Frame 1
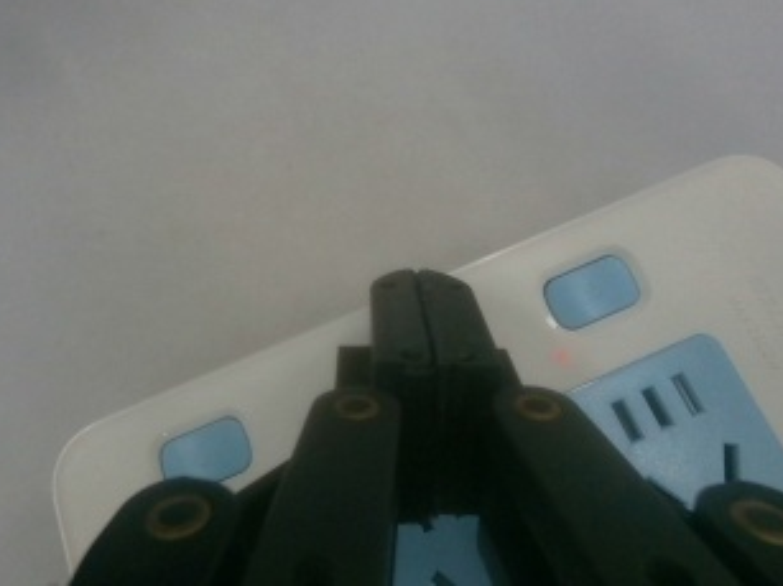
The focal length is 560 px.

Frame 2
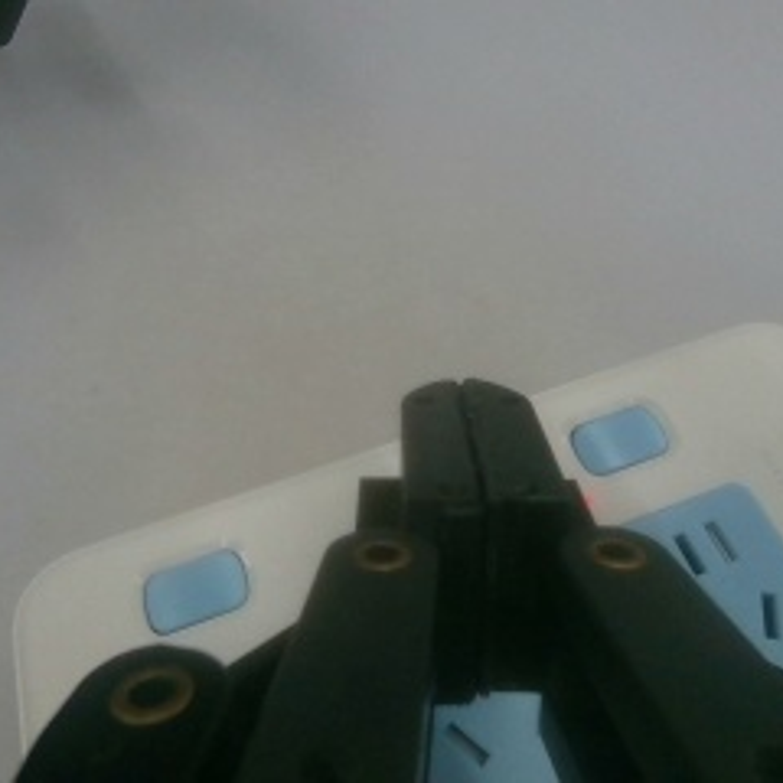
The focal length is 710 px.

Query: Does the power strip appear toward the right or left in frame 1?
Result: right
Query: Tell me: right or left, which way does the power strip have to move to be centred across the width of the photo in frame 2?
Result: left
